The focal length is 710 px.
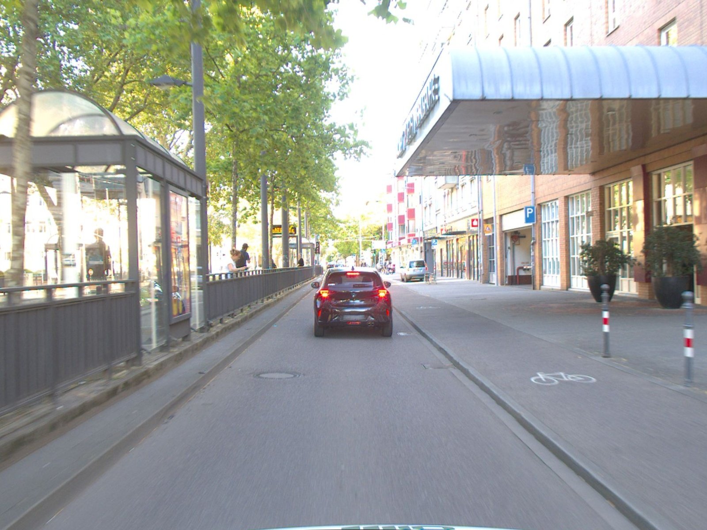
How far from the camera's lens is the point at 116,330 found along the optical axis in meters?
7.57

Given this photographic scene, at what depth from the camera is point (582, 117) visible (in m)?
15.8

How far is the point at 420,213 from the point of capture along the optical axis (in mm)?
76588

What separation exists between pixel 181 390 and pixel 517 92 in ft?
30.0

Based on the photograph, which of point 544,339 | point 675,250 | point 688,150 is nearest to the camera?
point 544,339

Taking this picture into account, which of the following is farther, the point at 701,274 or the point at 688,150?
the point at 688,150

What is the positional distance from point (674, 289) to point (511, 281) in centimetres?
2337

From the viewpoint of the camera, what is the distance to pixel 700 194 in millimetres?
18737

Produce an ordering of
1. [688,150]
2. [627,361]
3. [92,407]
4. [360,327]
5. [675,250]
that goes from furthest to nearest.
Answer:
[688,150], [675,250], [360,327], [627,361], [92,407]

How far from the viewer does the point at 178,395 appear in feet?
26.0

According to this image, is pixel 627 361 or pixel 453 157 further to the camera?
pixel 453 157

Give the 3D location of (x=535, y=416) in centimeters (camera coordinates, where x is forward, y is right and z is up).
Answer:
(726, 186, -147)

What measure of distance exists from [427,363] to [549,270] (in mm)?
22906

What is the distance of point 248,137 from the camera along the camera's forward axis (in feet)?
63.9

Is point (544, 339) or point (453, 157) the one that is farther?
point (453, 157)

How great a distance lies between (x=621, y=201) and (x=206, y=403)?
66.1 feet

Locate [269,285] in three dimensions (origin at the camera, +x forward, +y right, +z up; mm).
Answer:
(22900, -2693, -644)

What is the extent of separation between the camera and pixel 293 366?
1128 cm

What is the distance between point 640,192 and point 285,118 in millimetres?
11338

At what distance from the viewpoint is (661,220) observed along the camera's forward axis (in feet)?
72.2

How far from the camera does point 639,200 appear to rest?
22.4m

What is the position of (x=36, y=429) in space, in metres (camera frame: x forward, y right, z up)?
(5.34, -2.36, -1.17)

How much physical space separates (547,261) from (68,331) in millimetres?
29128
